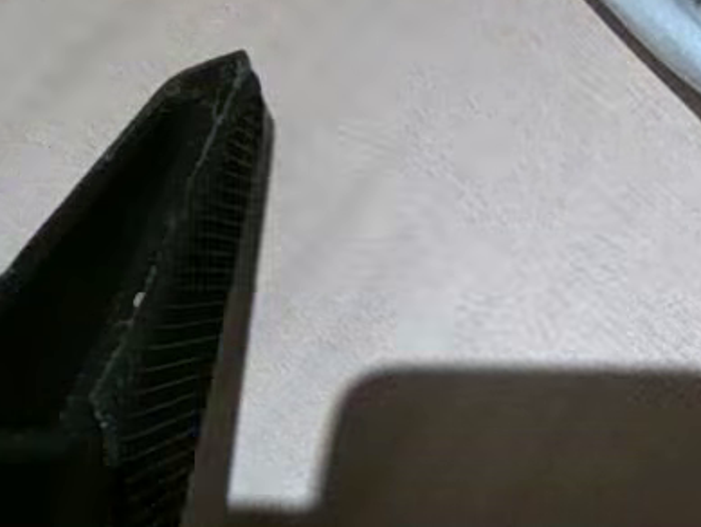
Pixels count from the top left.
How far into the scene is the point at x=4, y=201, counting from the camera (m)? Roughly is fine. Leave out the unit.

0.14

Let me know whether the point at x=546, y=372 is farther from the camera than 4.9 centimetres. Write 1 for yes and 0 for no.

1

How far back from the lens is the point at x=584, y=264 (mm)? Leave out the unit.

125

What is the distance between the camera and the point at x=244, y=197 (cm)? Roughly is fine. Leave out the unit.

11

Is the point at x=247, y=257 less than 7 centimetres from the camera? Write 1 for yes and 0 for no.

0

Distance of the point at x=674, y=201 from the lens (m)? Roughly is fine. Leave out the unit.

0.13

